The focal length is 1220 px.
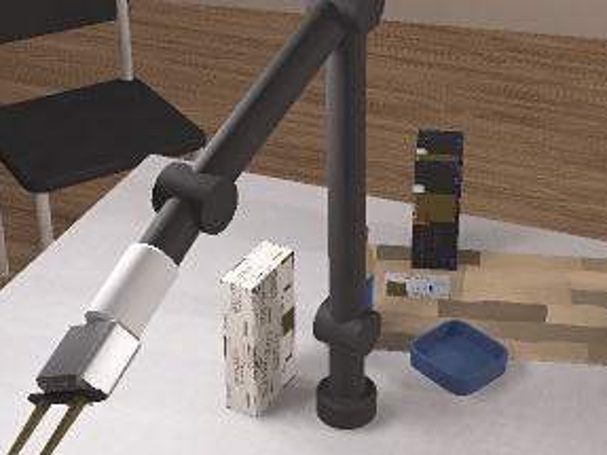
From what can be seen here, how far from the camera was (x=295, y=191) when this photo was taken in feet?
5.977

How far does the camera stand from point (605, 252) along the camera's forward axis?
1.669m

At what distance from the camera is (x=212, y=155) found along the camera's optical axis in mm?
1075

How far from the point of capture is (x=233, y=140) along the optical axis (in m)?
1.077

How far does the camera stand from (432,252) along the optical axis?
1.624 meters

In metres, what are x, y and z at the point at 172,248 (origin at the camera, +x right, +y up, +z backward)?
(-0.110, -0.017, -1.041)

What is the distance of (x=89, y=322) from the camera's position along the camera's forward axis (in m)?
1.018

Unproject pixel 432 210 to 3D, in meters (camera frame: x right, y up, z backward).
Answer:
(0.169, 0.022, -1.590)

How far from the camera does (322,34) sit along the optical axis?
1100mm

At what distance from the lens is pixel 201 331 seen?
1.528 metres

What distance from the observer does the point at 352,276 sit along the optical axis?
1.274 m

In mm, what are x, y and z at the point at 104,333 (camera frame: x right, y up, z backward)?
(-155, -82, -974)
